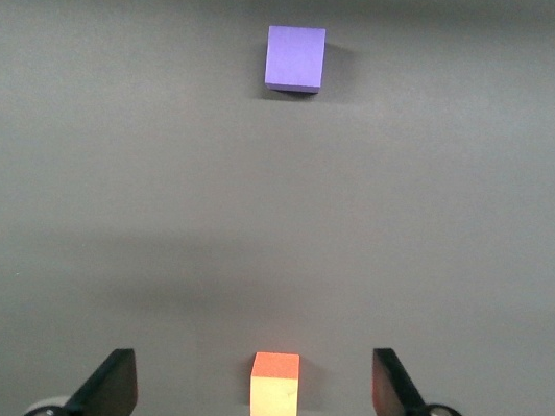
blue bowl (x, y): Not in frame.
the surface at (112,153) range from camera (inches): 21
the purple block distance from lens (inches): 17
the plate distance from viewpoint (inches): Plate not found.
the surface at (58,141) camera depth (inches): 21
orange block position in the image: (274,386)
